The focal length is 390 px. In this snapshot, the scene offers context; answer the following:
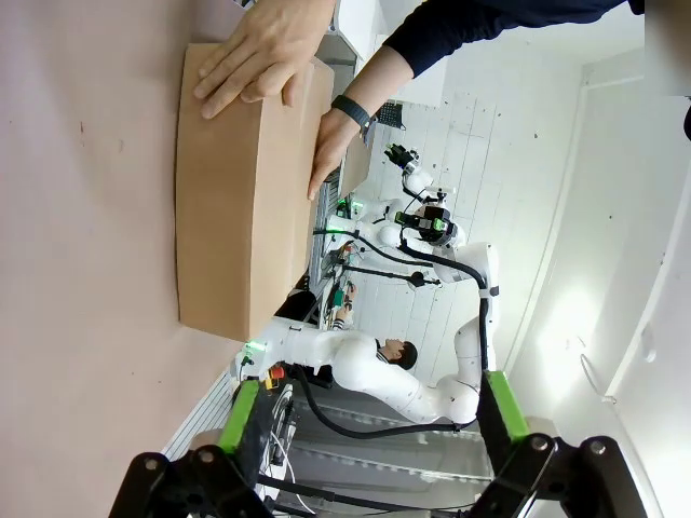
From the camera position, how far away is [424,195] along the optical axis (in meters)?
1.029

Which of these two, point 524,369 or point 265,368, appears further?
point 524,369

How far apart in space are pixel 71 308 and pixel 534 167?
11.222ft

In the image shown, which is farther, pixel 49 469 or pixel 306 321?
pixel 306 321

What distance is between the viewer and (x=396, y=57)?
60.0 cm

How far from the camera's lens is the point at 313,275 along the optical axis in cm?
209.6

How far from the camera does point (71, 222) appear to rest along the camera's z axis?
0.265 meters

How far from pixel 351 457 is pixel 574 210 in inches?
106.11

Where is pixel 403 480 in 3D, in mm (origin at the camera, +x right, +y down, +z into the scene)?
(449, 1674, 2703)

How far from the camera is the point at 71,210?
0.262 metres

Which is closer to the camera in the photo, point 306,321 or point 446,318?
point 306,321

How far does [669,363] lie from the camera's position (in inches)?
55.82

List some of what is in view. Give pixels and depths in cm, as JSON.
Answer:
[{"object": "box", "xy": [242, 194], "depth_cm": 40.0}]

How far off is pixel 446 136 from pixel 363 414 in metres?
2.499

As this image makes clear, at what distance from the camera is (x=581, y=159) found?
2720 mm

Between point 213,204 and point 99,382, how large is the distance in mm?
226

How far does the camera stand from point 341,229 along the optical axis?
202.2 cm

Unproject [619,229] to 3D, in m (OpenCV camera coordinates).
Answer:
(1.774, -0.231, 2.100)
